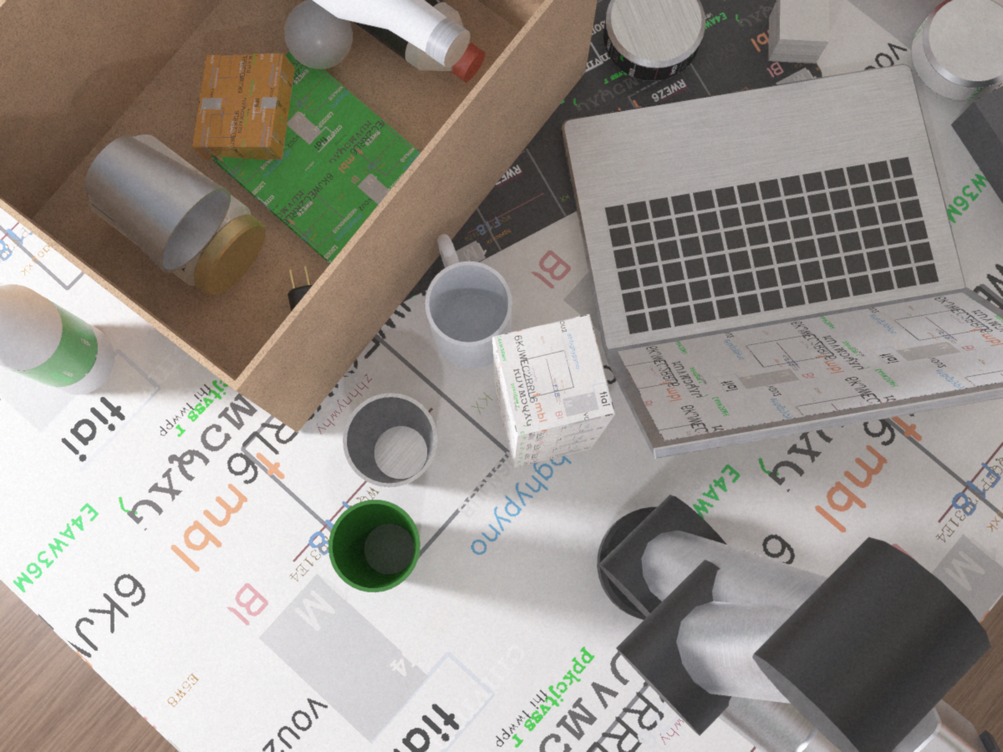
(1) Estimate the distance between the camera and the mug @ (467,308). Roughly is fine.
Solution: 959 mm
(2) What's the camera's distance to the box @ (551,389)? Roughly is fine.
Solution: 733 mm
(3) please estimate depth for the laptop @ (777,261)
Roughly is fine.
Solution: 954 mm
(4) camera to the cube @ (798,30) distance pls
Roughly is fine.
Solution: 958 mm
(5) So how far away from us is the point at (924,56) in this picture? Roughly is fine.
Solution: 971 mm
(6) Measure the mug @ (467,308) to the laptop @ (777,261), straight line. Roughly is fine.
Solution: 263 mm
